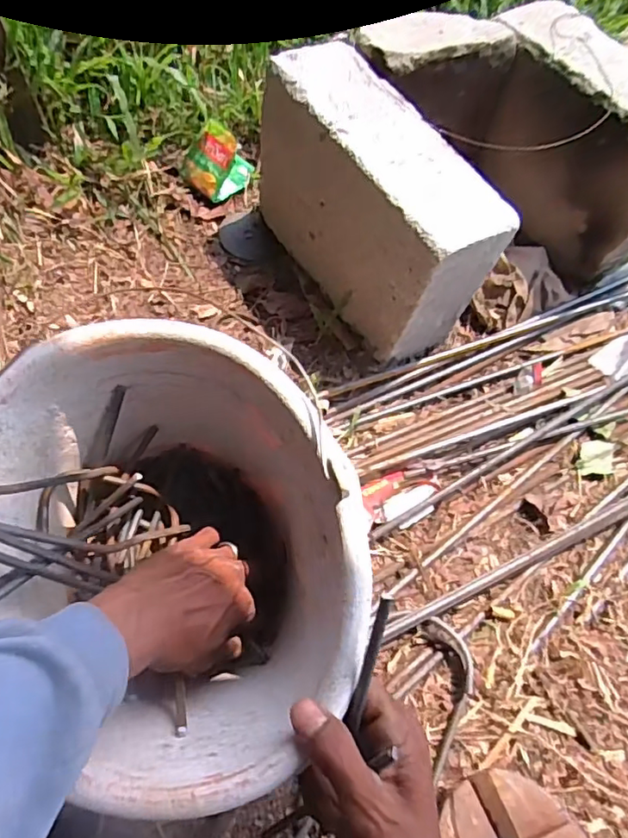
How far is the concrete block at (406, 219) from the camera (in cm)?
61.5
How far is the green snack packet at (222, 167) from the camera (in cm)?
73.4
